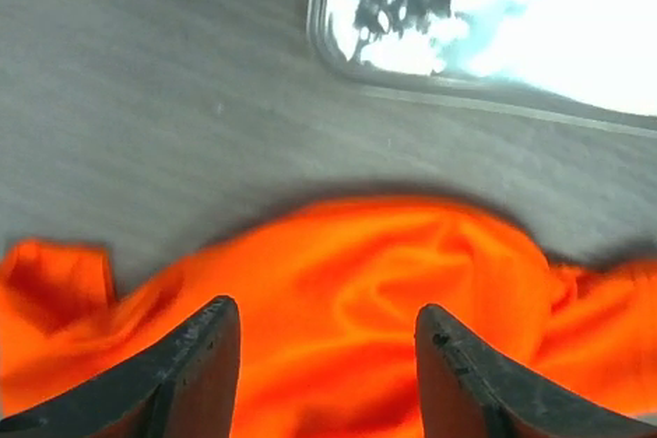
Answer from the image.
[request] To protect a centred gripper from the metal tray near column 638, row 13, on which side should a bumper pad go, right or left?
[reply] right
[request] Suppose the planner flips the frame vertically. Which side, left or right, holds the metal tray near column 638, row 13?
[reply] right
